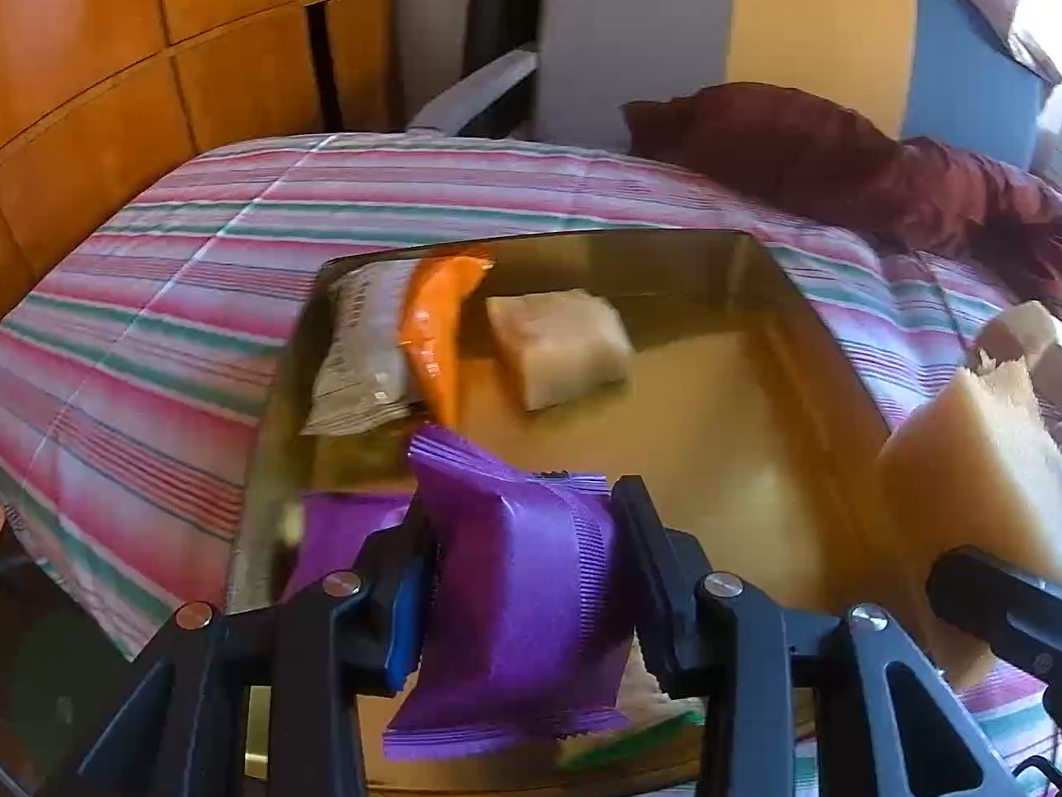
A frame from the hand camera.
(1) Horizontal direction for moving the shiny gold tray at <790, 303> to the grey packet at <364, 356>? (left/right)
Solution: left
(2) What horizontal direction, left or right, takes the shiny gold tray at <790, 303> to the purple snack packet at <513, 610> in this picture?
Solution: left
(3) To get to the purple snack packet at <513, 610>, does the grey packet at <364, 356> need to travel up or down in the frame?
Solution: down
